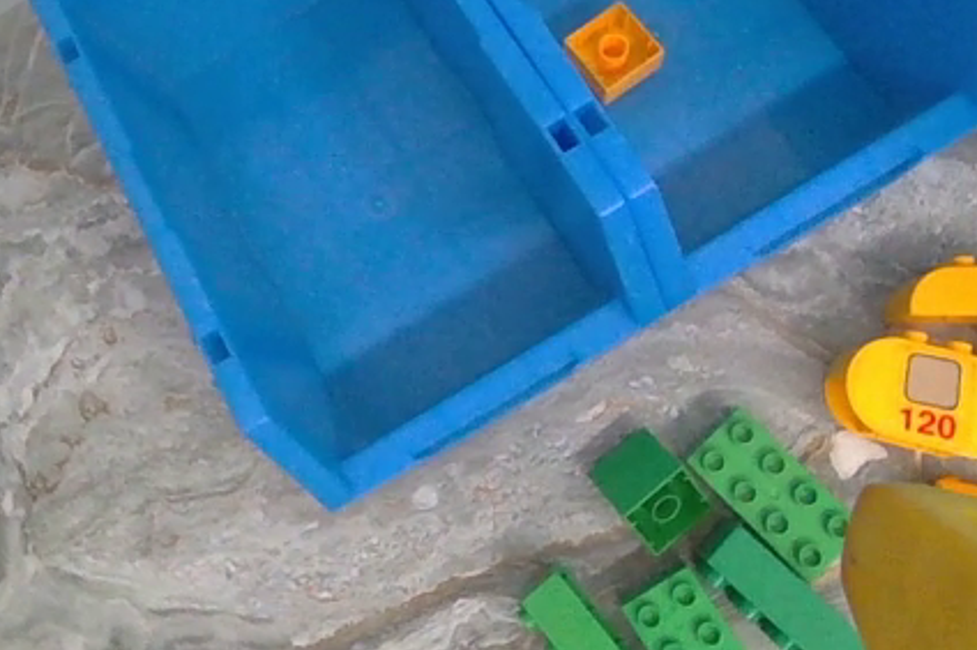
The green lego near (644, 480) has a width of 0.030 metres.
Physically, the green lego near (644, 480) is about 0.043 metres in length.
The green lego near (644, 480) lies at roughly 0.358 metres from the camera.
The distance from the green brick near (673, 614) to the green lego near (644, 480) is 0.052 metres.
